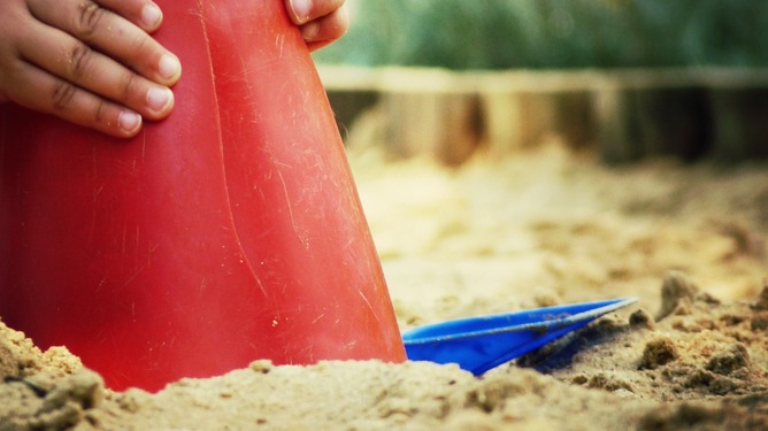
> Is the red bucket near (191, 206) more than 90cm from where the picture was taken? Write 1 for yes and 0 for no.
0
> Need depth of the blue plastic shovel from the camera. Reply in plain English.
It's 70.3cm away.
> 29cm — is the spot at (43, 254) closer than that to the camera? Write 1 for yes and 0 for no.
0
